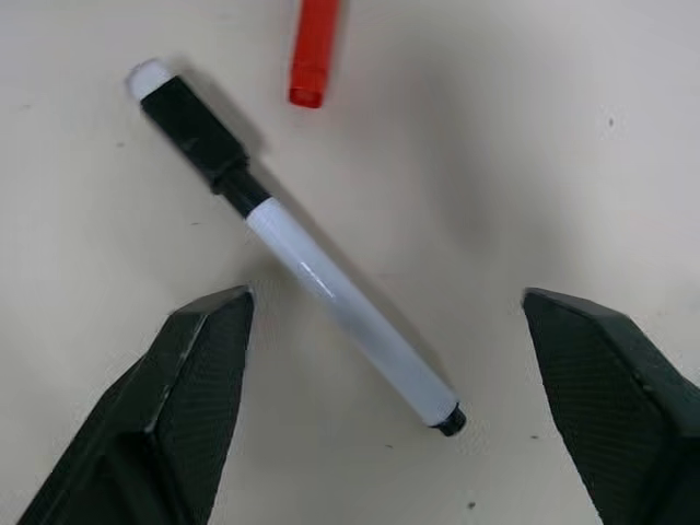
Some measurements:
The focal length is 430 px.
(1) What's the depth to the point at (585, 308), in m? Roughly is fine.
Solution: 0.08m.
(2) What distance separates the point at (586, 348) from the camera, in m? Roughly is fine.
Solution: 0.08m.
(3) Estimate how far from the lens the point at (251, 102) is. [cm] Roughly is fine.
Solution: 12cm.
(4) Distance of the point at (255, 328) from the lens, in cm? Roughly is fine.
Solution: 11cm.
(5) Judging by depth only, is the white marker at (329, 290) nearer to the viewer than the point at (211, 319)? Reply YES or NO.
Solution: NO.
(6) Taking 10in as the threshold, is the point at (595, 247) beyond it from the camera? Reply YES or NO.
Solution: NO.
